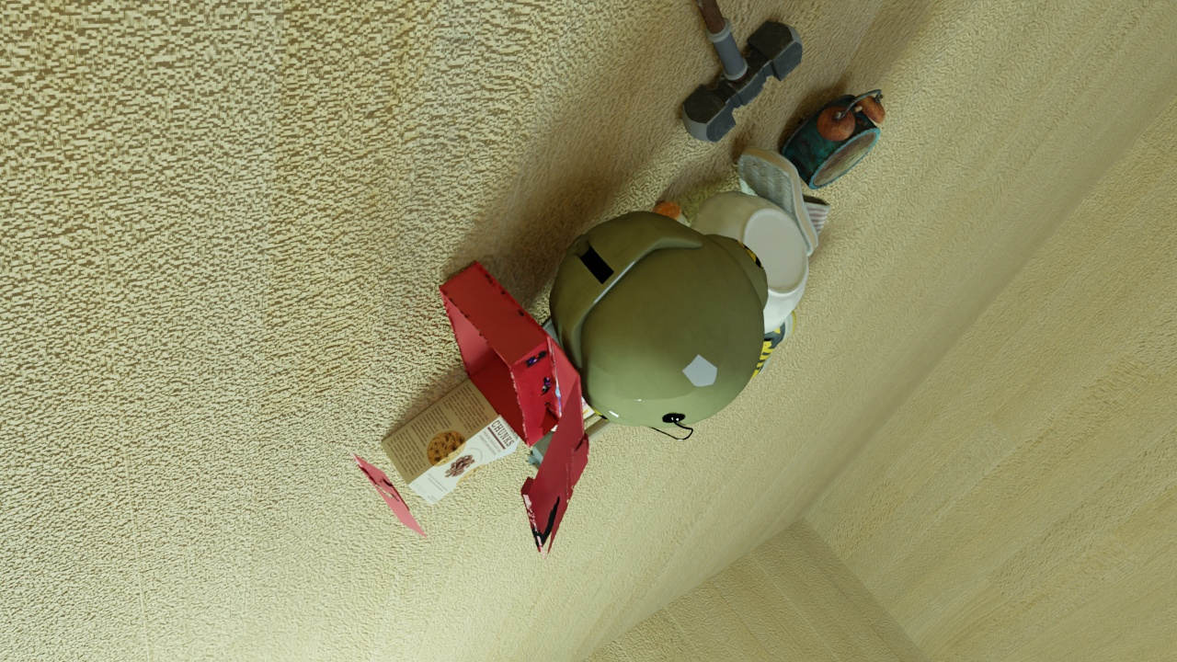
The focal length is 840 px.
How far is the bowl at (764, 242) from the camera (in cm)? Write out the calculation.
Edges: (709, 197), (791, 312)
True span parallel to the image plane ≈ 17.8 cm
Apparent span = sqrt((791 - 709)^2 + (312 - 197)^2) = 141 px
Depth = focal length * true span / apparent span = 840 * 17.8 / 141 = 106.0 cm
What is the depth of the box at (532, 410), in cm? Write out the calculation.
Edges: (452, 278), (555, 540)
True span parallel to the image plane ≈ 29.7 cm
Apparent span = sqrt((555 - 452)^2 + (540 - 278)^2) = 282 px
Depth = focal length * true span / apparent span = 840 * 29.7 / 282 = 88.5 cm
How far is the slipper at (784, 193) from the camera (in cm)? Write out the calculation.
Edges: (742, 151), (822, 229)
True span parallel to the image plane ≈ 14.9 cm
Apparent span = sqrt((822 - 742)^2 + (229 - 151)^2) = 112 px
Depth = focal length * true span / apparent span = 840 * 14.9 / 112 = 111.8 cm
